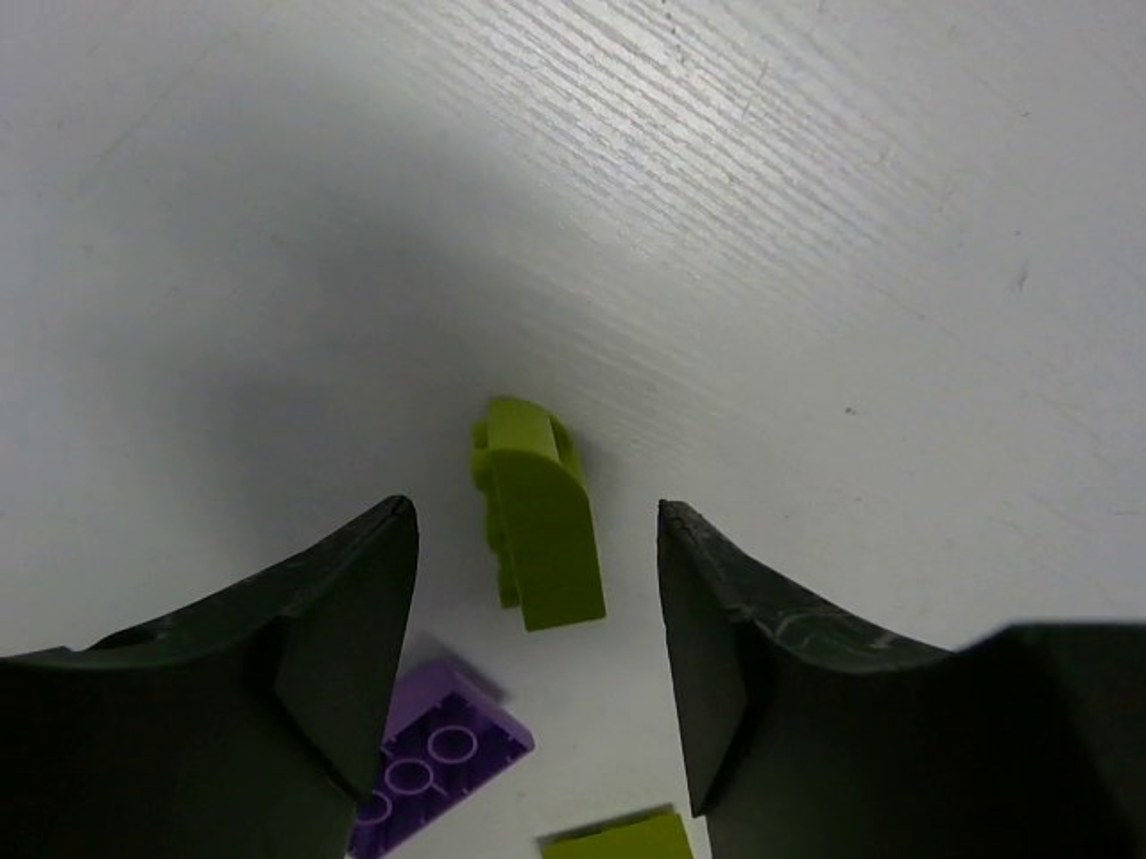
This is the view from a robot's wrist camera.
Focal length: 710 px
The purple lego at (439, 761) lies at a distance from the curved yellow-green lego at (538, 519) of about 8.5 cm.
The overall length of the curved yellow-green lego at (538, 519) works out to 5.5 cm.
The picture puts the curved yellow-green lego at (538, 519) at a depth of 15.2 cm.
